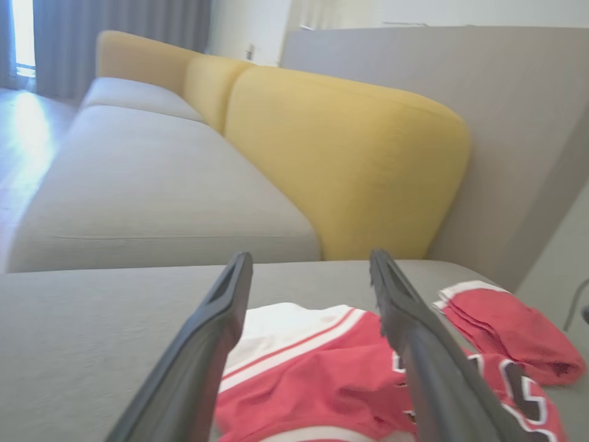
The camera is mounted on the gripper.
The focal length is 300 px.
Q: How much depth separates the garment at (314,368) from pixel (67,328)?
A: around 3.8 centimetres
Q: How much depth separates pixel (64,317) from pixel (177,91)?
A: around 220.5 centimetres
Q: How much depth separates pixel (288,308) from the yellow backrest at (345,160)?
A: around 37.8 centimetres
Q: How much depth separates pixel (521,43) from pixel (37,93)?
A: around 213.5 centimetres
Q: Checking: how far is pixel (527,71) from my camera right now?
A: around 64.1 centimetres
